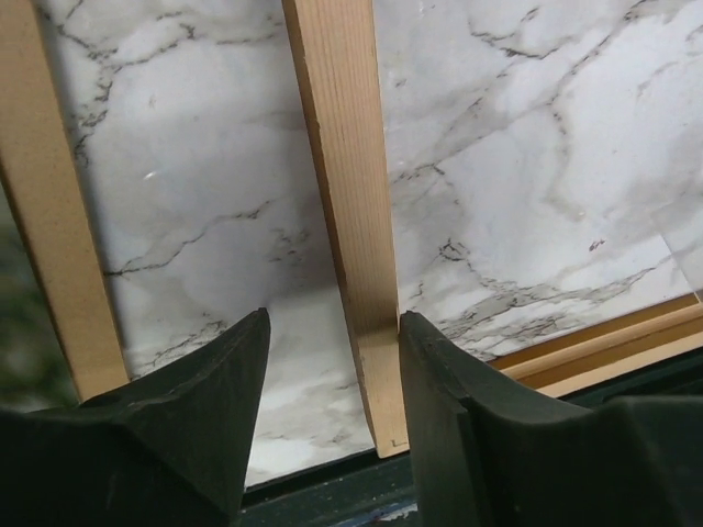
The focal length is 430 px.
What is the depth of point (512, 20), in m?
0.115
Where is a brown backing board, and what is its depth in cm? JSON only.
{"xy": [40, 181], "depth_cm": 10.2}
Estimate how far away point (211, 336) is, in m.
0.153
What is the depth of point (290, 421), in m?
0.197
